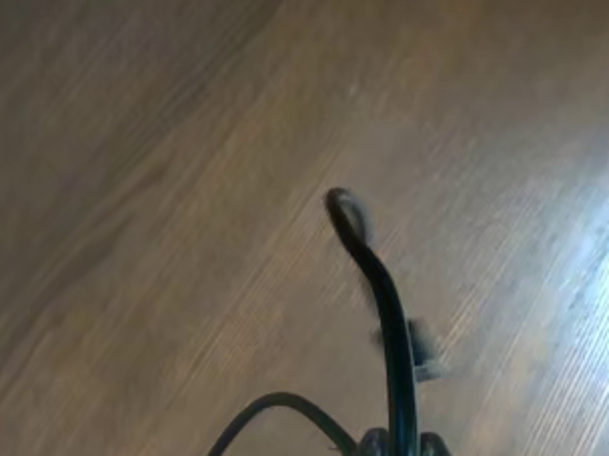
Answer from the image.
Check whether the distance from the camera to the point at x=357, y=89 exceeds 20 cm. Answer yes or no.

yes

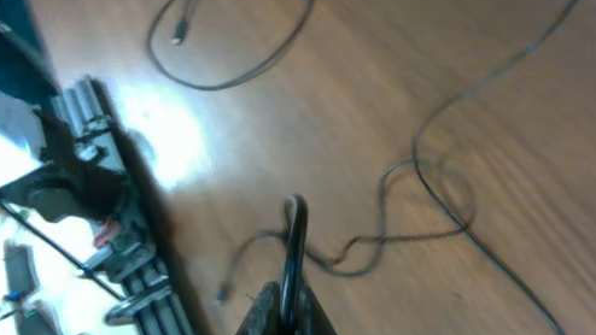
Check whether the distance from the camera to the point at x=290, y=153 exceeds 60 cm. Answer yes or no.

no

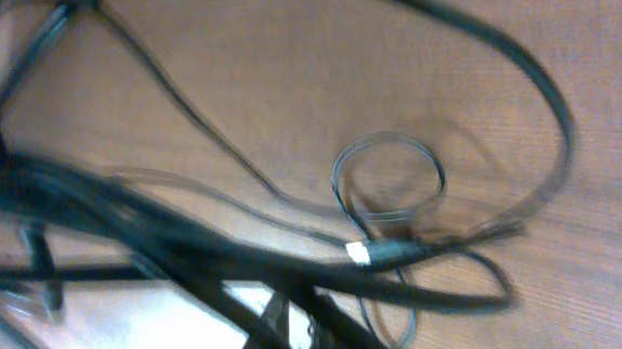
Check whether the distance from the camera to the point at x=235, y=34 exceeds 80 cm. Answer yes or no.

no

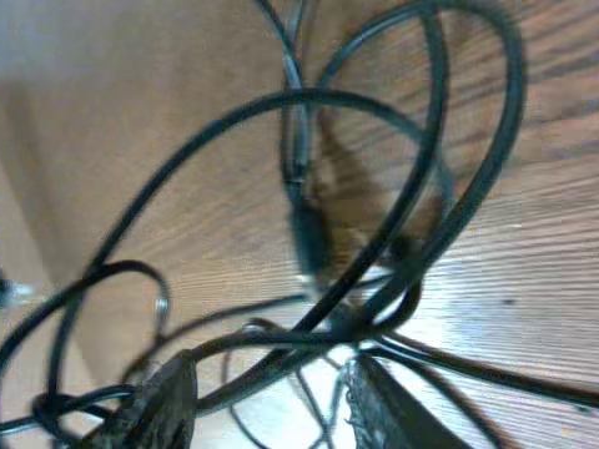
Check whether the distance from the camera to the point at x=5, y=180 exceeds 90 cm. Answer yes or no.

no

